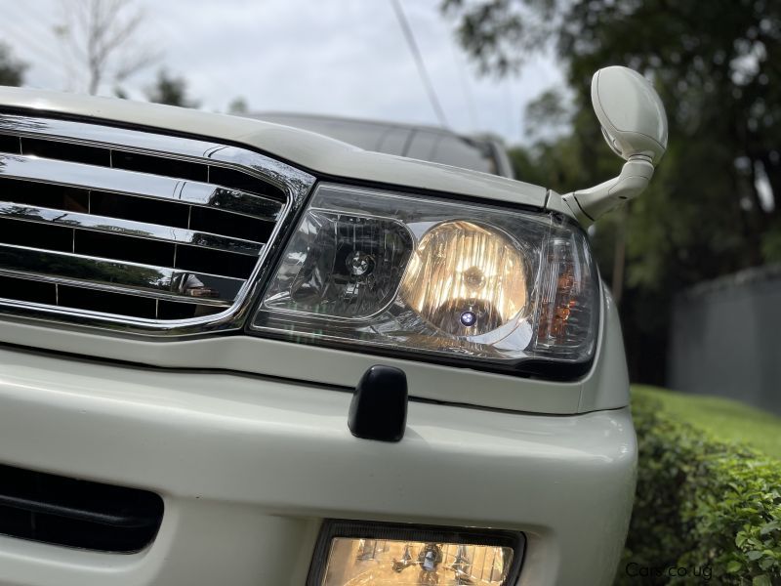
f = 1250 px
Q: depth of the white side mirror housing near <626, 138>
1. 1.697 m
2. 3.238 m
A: 1
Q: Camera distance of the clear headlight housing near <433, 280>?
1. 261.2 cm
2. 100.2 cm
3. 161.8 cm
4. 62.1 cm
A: 3
